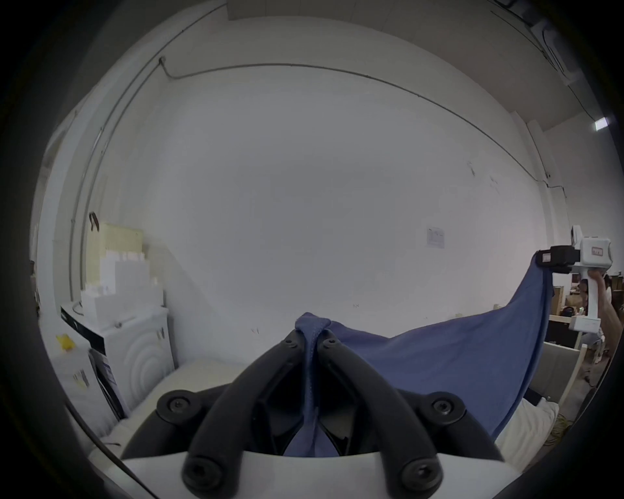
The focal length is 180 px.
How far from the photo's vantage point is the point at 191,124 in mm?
1113

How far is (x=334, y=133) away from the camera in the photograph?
1.229 metres

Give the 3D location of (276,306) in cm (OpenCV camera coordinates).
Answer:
(-22.5, 35.6, 111.0)

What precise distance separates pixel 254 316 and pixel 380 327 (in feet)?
2.823

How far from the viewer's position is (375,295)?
1184mm

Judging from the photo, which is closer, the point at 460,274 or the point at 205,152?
the point at 205,152

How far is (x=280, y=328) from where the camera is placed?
110.2 centimetres

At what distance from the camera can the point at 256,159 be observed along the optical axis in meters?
1.147

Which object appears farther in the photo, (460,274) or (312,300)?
(460,274)

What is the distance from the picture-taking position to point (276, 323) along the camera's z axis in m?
1.102

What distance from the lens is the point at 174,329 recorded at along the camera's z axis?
1019mm

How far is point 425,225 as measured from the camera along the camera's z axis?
4.166 feet

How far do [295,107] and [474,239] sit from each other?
6.575 ft

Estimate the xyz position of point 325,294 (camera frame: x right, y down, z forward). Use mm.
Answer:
(81, 279, 1147)

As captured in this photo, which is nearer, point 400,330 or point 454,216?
point 400,330

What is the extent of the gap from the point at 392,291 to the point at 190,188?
1.619 m

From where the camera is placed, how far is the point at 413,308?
3.971 feet

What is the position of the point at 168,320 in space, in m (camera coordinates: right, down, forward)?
(-1.050, 0.513, 1.020)

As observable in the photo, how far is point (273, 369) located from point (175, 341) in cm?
151.3

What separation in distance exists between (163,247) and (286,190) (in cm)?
98.5

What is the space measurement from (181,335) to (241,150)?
1406mm
